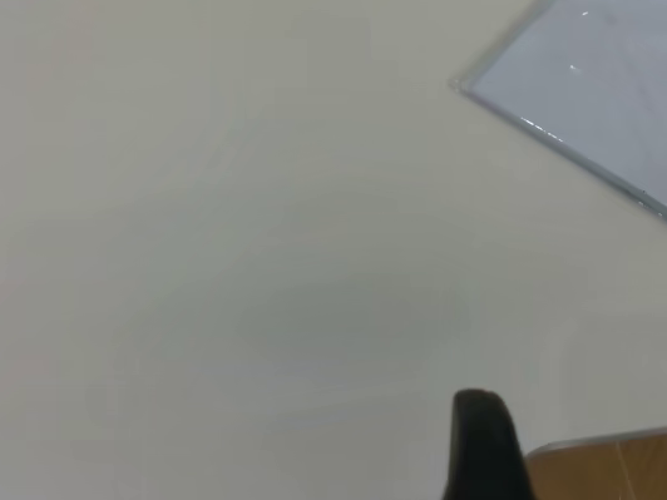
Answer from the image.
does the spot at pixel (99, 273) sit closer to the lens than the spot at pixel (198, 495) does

no

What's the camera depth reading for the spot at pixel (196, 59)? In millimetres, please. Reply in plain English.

The spot at pixel (196, 59) lies at roughly 608 mm from the camera.

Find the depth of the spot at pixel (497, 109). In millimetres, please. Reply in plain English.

Relative to the camera, the spot at pixel (497, 109) sits at a depth of 570 mm.

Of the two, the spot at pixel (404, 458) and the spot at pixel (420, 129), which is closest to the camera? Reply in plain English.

The spot at pixel (404, 458) and the spot at pixel (420, 129) differ in depth, and the closer of them is the spot at pixel (404, 458).

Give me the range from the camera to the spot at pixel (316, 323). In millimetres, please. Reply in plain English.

In this image, the depth of the spot at pixel (316, 323) is roughly 500 mm.

